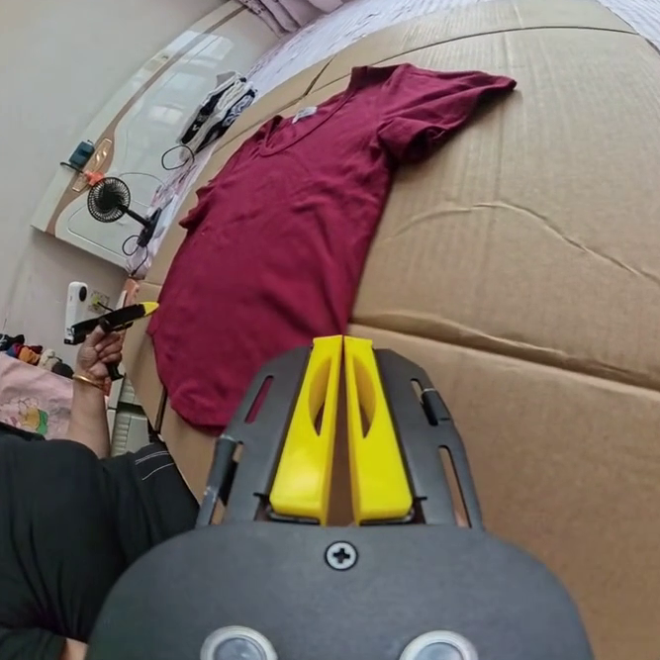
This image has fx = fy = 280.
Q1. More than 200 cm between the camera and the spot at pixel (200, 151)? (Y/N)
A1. N

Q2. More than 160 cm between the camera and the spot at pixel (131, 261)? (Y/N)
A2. N

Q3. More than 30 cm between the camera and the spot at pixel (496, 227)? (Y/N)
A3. N

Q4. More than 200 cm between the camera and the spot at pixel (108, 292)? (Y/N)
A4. N

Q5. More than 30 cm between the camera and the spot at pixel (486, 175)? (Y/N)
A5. N

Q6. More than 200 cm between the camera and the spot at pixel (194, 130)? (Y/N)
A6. N

